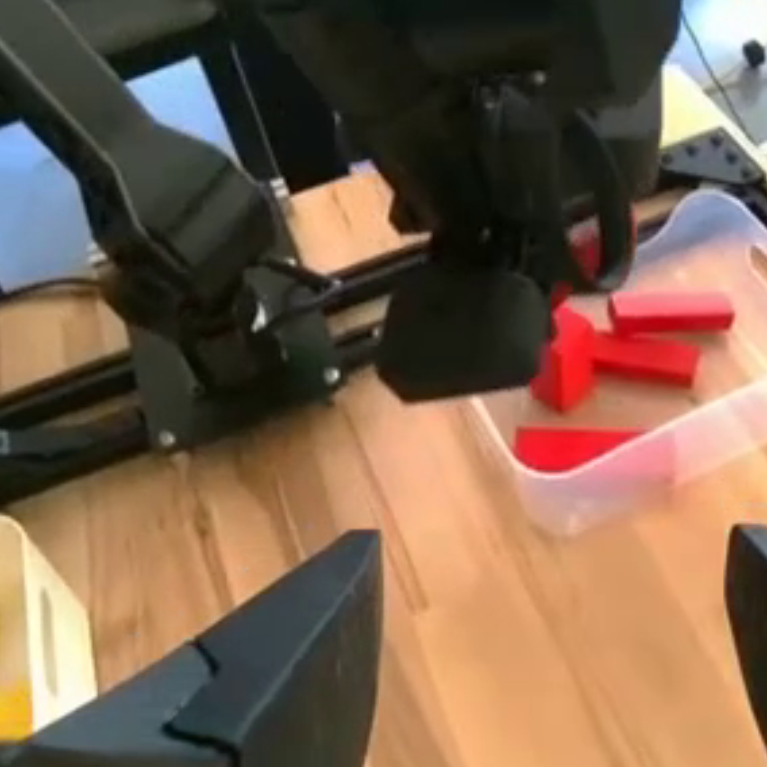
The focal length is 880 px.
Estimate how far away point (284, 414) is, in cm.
56.3
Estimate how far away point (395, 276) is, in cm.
60.3
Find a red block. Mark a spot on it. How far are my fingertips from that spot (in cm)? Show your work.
Where the fingertips would meet: at (567, 561), depth ≈ 10.9 cm
Red block: at (641, 311), depth ≈ 55.1 cm
Forward = object depth - fingertip depth = 55.1 - 10.9 = 44.2 cm
Right of the fingertips ≈ 8.9 cm
Down from the fingertips ≈ -8.2 cm
Distance = sqrt(forward^2 + right^2 + down^2) = sqrt(44.2^2 + 8.9^2 + (-8.2)^2) = 45.8 cm
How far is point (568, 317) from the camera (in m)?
0.53
